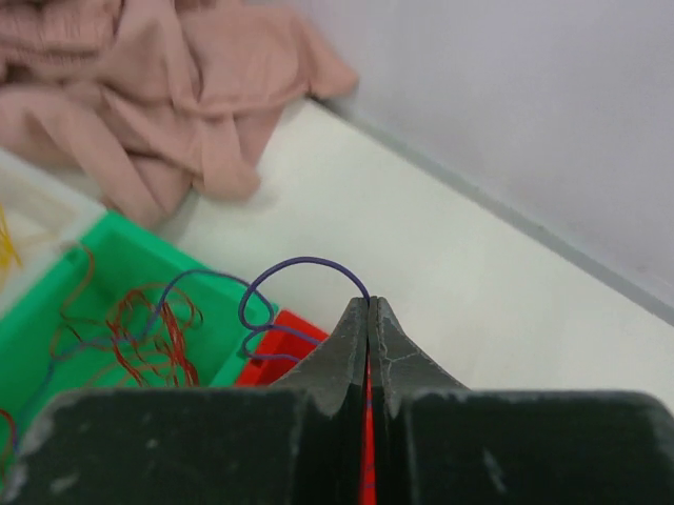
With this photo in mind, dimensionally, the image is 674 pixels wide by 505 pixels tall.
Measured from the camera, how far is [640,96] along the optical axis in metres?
0.318

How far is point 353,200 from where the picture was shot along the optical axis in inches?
16.38

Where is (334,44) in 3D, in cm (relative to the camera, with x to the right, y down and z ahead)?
(-0.2, -19.6, 42.9)

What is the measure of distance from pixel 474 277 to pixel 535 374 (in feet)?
0.319

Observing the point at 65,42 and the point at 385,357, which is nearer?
the point at 385,357

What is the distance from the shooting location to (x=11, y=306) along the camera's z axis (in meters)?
0.253

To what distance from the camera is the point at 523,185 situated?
43.8 centimetres

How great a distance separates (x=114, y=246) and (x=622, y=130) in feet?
1.239

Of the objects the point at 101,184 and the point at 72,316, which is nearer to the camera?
the point at 72,316

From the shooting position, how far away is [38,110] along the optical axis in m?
0.320

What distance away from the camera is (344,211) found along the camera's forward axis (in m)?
0.409

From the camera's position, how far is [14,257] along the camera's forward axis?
0.333 metres

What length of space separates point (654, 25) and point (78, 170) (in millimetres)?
427

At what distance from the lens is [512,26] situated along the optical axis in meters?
0.330

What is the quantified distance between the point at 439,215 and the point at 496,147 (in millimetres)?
83

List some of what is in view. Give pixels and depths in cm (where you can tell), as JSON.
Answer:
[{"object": "purple cable", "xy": [298, 262]}, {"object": "green bin", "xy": [34, 337], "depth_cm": 26.1}, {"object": "white bin", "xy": [23, 183], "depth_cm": 28.7}]

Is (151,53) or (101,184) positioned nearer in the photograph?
(101,184)

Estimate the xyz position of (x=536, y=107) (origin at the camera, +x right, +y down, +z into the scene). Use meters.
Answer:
(0.167, -0.121, 0.368)
